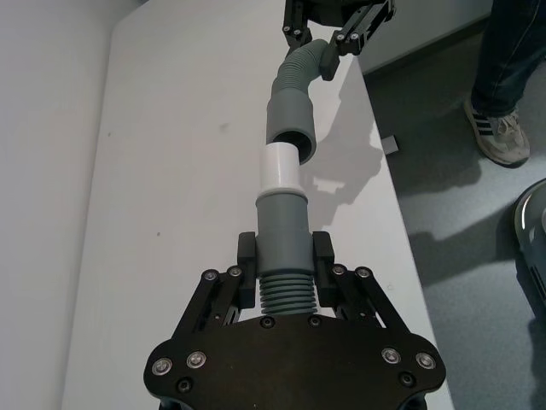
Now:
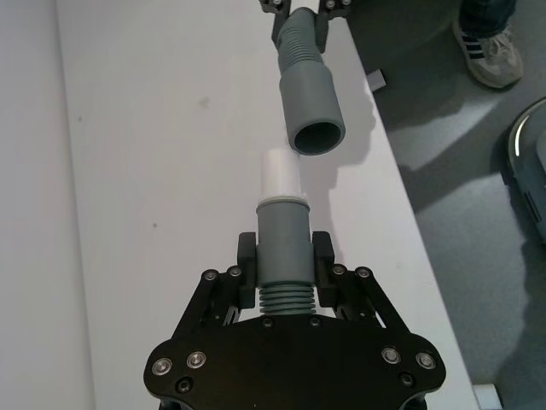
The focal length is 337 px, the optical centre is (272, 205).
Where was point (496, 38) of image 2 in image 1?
[504, 118]
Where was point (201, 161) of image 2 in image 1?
[213, 179]
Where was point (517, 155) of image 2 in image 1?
[523, 227]
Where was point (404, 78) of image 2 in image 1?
[416, 146]
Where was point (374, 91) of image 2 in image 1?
[387, 153]
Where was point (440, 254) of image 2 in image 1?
[442, 322]
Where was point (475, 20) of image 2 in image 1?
[484, 100]
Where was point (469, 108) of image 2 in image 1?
[478, 181]
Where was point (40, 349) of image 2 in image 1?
[20, 342]
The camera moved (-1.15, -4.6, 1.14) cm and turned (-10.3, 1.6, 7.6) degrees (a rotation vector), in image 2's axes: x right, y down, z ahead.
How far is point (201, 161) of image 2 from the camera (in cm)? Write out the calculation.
Match in image 1: (213, 179)
Lens distortion: small
Corrected for the turn = (213, 179) rotated by (10.3, -1.6, -7.6) degrees = (194, 125)
Disparity in y = 125 − 161 = -36 px
Pixels from centre = 125 − 205 = -80 px
Depth = (focal length × move down − pixels from centre × move ahead) ÷ disparity = (337 × (-4.6) − (-80) × 1.14) ÷ (-36) = (-1550.2 − (-91.2)) ÷ (-36) = -1459 ÷ (-36) = 40.5 cm
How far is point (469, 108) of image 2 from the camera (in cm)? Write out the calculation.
Match in image 1: (478, 181)
Lens distortion: small
Corrected for the turn = (478, 181) rotated by (10.3, -1.6, -7.6) degrees = (463, 92)
Disparity in y = 92 − 108 = -16 px
Pixels from centre = 92 − 205 = -113 px
Depth = (focal length × move down − pixels from centre × move ahead) ÷ disparity = (337 × (-4.6) − (-113) × 1.14) ÷ (-16) = (-1550.2 − (-128.82)) ÷ (-16) = -1421.38 ÷ (-16) = 88.8 cm
